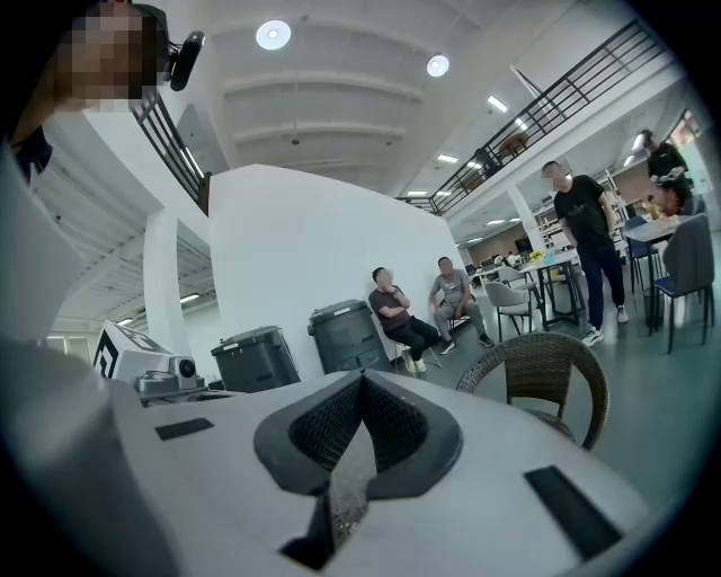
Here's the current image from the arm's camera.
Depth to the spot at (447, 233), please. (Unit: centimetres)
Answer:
295.6
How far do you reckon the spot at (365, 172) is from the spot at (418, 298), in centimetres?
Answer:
596.9
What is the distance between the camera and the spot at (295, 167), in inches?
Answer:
188.5
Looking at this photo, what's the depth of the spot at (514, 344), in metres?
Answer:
0.548
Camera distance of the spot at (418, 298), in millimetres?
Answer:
2450
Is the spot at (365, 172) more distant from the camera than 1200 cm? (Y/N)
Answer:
N.
